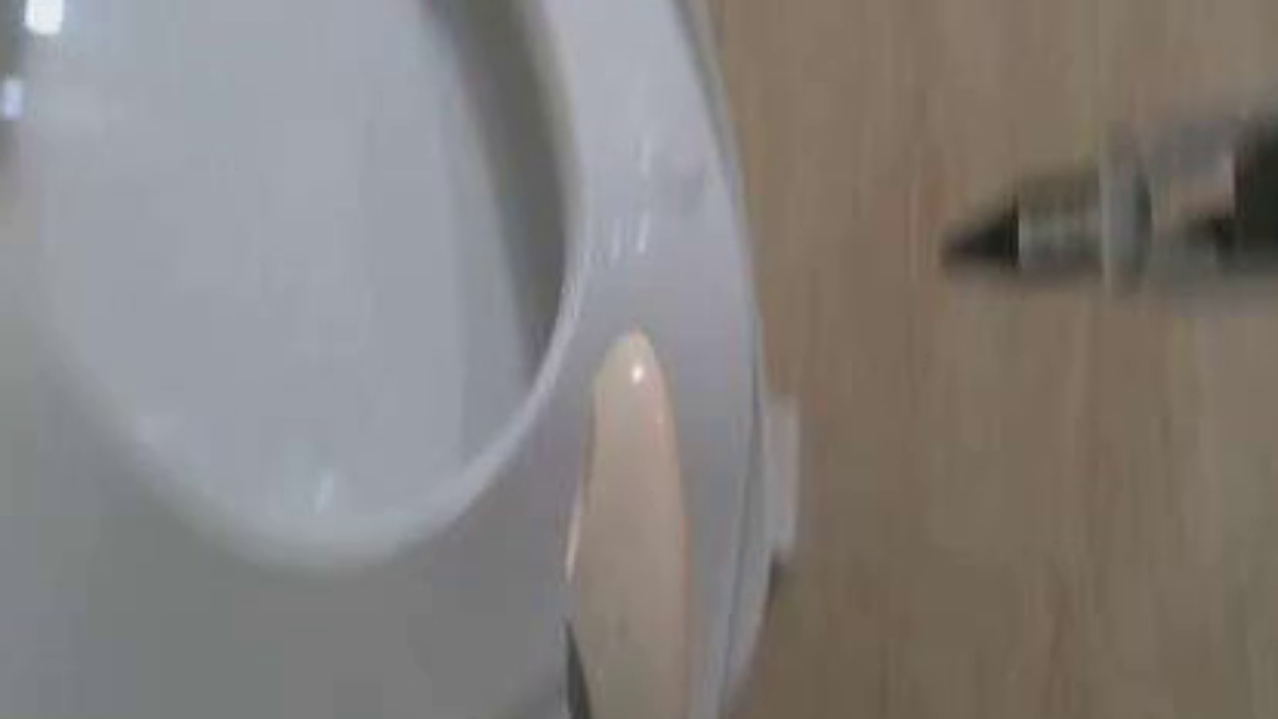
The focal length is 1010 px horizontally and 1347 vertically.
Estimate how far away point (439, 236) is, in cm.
43.0
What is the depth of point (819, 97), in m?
0.788
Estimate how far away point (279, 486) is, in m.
0.381
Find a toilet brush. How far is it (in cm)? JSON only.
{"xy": [625, 606], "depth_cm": 18.9}
